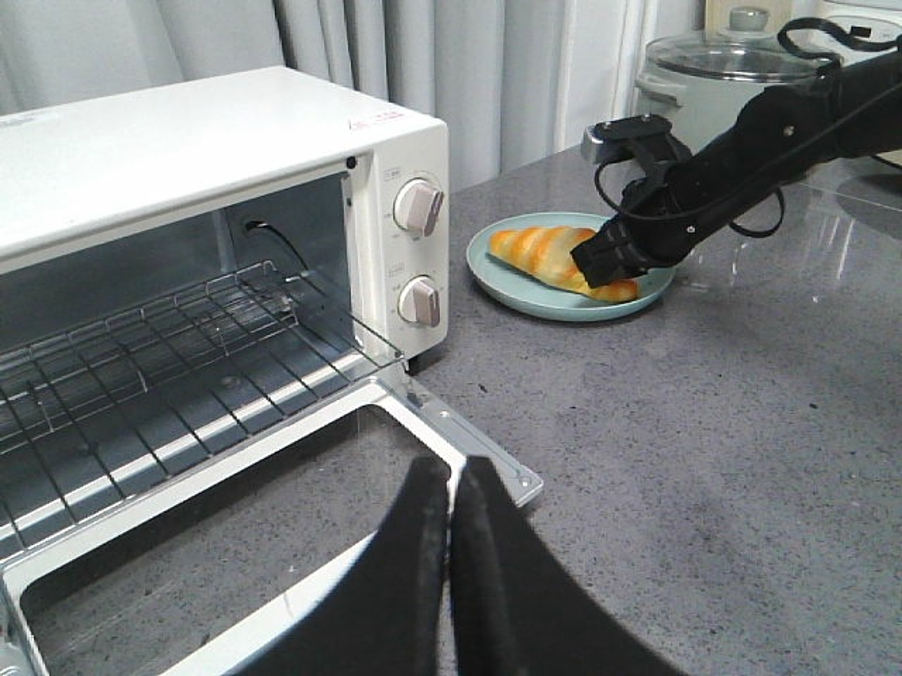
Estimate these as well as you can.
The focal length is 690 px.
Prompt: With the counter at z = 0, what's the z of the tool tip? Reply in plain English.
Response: The drop is 9.8 inches.

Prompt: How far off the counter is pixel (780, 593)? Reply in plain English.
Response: It's 0.0 inches up.

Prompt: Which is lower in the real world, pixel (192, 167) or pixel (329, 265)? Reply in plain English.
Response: It's pixel (329, 265).

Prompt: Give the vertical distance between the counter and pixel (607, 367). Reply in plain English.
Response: Its height is 0.0 inches.

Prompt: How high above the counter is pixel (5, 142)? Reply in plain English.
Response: It's 8.1 inches up.

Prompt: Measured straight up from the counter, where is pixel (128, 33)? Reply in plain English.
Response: Its height is 9.4 inches.

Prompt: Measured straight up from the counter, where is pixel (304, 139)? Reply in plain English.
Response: Its height is 8.1 inches.

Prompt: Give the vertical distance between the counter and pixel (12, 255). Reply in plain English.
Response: It's 7.8 inches up.

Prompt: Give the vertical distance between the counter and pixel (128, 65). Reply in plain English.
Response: Its height is 8.5 inches.

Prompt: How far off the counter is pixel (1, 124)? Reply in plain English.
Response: Its height is 8.1 inches.

